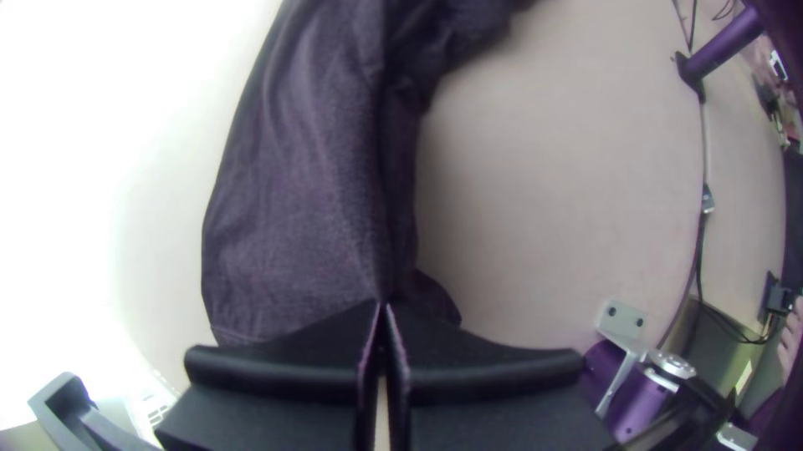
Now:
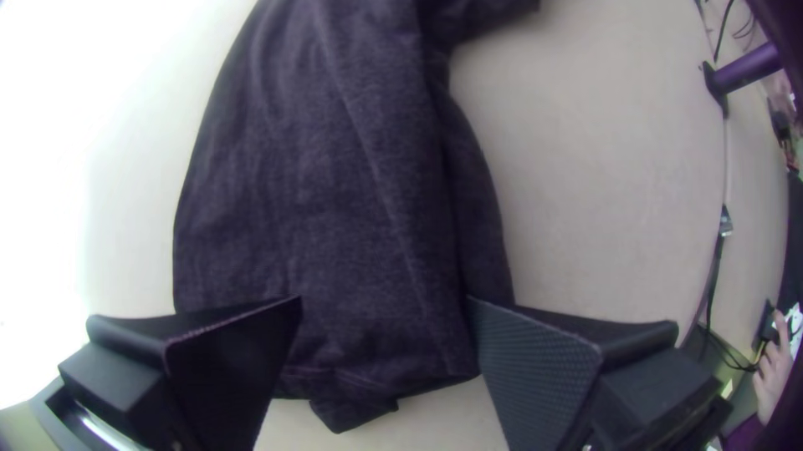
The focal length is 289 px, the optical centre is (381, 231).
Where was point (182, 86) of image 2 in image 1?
[209, 111]
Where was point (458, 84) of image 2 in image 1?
[444, 106]
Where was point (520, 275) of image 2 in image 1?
[502, 259]
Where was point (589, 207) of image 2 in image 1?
[560, 200]
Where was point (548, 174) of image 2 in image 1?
[521, 174]
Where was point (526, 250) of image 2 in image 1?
[506, 239]
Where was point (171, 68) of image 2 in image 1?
[196, 94]
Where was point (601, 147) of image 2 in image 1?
[569, 148]
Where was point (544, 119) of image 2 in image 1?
[516, 129]
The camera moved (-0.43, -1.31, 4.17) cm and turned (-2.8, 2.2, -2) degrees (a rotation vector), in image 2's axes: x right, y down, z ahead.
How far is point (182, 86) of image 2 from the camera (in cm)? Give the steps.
Same point in image 1: (209, 111)
Lens distortion: too large to triangulate
Depth by eye ≈ 20.1 cm
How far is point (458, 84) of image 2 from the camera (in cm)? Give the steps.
Same point in image 1: (444, 106)
Lens distortion: too large to triangulate
Depth by eye ≈ 16.2 cm
